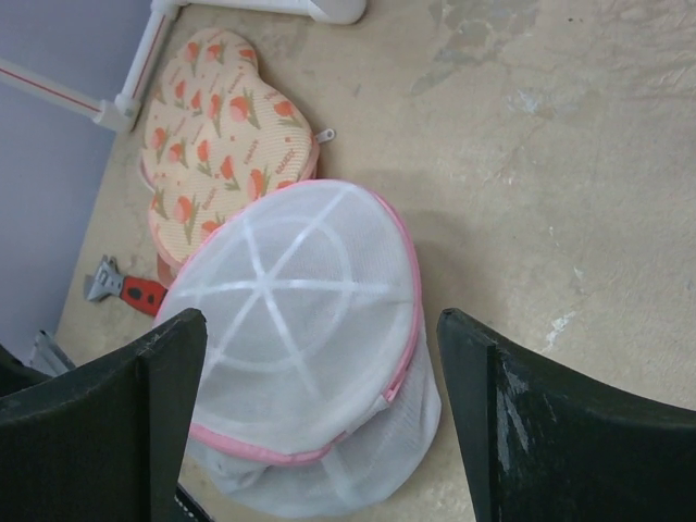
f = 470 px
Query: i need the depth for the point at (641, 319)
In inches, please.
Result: ~8.7 inches.
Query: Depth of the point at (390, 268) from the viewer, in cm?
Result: ~24.1 centimetres.
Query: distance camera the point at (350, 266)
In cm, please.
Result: ~24.1 centimetres.
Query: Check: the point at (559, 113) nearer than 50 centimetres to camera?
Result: Yes.
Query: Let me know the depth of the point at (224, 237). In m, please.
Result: ~0.276 metres.
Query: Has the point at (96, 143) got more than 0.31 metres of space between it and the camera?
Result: Yes.
